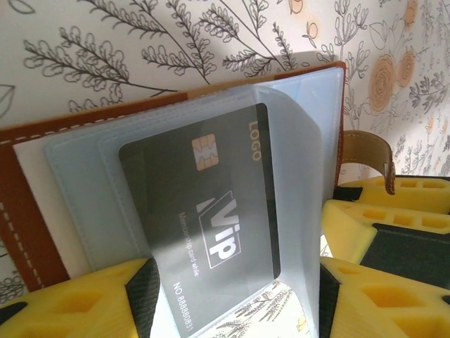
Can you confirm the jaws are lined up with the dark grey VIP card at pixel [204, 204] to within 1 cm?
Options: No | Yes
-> No
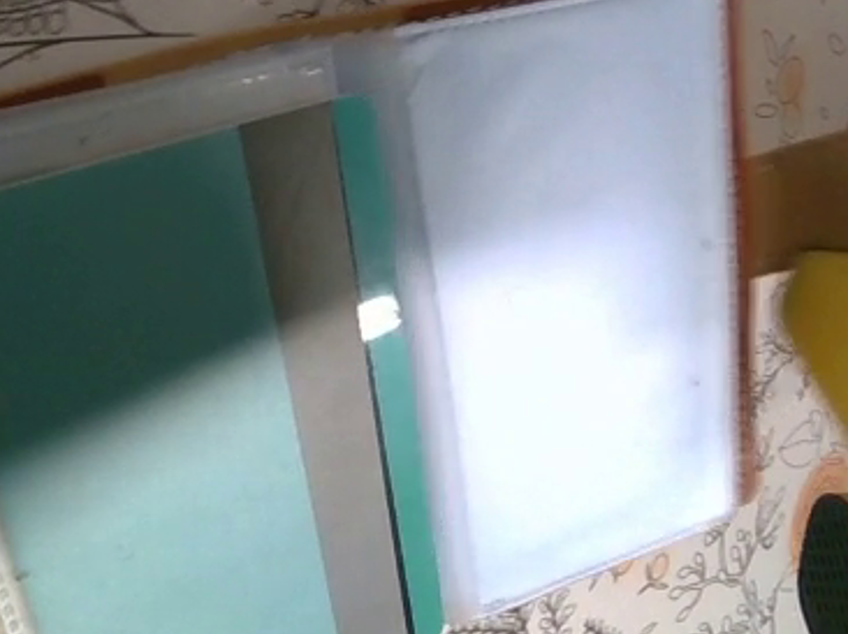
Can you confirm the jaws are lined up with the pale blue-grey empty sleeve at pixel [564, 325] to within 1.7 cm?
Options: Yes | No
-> No
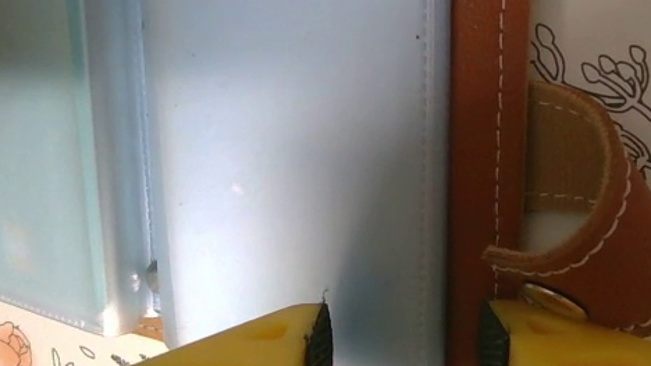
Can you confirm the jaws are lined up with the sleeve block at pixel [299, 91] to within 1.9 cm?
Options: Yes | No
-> No
